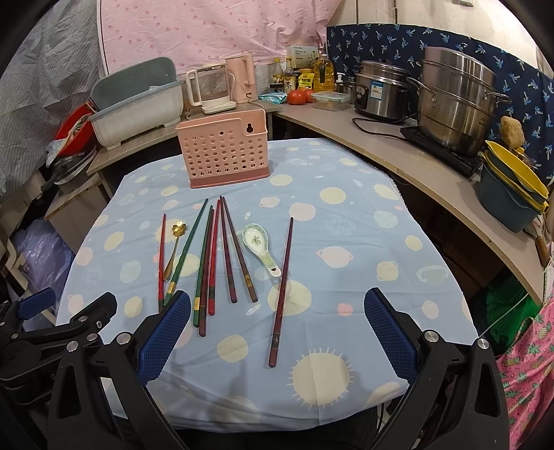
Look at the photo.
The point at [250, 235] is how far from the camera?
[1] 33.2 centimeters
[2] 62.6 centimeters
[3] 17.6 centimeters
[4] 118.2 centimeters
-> 1
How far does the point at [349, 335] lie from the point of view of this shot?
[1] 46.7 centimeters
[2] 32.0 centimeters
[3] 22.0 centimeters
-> 3
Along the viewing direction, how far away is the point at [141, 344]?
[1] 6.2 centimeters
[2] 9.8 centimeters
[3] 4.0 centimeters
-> 1
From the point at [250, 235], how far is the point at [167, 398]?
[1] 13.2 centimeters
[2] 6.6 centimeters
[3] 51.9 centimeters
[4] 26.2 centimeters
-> 4
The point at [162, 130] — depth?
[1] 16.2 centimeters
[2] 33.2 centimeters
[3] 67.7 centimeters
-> 3
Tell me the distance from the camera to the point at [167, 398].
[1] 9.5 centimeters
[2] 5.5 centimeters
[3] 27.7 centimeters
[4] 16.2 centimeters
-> 4
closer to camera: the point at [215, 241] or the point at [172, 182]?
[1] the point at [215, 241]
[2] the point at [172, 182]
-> 1
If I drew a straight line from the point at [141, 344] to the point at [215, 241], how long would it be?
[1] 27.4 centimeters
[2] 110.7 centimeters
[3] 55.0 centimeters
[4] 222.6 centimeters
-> 1
